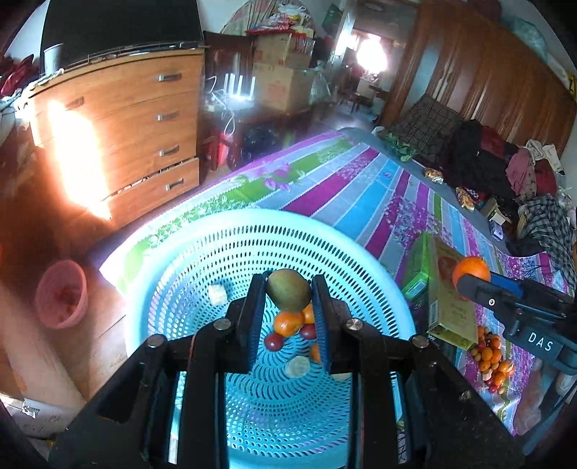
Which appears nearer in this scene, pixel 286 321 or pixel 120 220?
pixel 286 321

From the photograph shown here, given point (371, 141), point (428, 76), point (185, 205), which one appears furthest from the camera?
point (428, 76)

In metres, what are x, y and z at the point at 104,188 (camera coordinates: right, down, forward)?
(-0.761, -0.172, 0.692)

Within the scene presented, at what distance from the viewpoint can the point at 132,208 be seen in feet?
2.85

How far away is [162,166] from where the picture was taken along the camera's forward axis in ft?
3.01

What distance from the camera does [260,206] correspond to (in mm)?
501

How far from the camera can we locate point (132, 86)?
549 millimetres

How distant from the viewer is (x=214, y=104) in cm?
100.8

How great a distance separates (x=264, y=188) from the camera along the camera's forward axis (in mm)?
548

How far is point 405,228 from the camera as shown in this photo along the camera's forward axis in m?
0.61

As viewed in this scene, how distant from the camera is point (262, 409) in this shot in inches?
8.54

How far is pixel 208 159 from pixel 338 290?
4.178 feet

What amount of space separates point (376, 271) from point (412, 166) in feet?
3.27

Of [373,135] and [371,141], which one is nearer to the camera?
[371,141]

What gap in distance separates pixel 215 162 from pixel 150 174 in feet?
1.79

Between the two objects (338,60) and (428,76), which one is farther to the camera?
(338,60)

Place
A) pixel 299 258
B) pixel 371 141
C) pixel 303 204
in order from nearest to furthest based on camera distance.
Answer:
pixel 299 258, pixel 303 204, pixel 371 141

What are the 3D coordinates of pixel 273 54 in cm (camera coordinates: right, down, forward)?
(-7.7, -119.1, 115.9)

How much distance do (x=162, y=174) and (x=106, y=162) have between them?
30.9 cm

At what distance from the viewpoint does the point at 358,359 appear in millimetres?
58

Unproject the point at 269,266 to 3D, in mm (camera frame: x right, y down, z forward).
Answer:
(-26, 63, 374)

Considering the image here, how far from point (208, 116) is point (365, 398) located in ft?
4.27

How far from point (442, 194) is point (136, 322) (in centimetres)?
124.7
